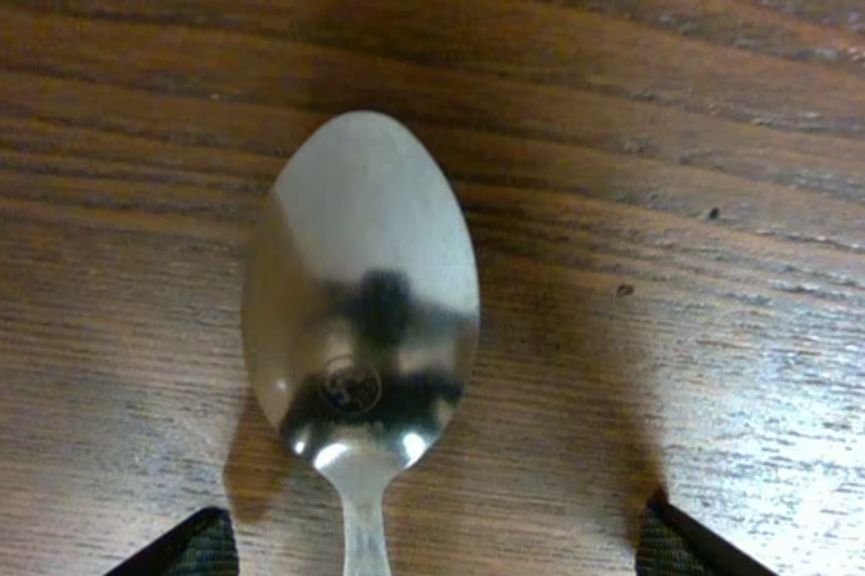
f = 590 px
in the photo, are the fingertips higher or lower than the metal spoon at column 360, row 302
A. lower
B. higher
A. lower
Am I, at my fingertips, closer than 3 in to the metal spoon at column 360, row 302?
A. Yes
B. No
A. Yes
